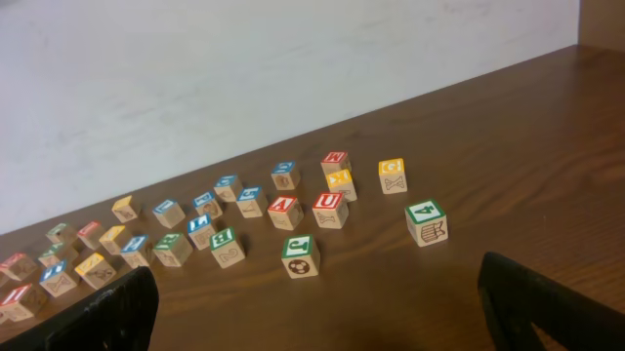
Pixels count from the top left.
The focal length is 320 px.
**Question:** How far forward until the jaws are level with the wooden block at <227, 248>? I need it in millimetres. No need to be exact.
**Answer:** 220 millimeters

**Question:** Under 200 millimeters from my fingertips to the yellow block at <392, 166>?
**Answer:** no

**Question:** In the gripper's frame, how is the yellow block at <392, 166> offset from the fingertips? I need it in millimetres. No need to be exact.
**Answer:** right 99 millimeters, down 82 millimeters, forward 286 millimeters

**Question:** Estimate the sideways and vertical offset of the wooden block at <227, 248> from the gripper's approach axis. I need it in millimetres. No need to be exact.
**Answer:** left 95 millimeters, down 156 millimeters

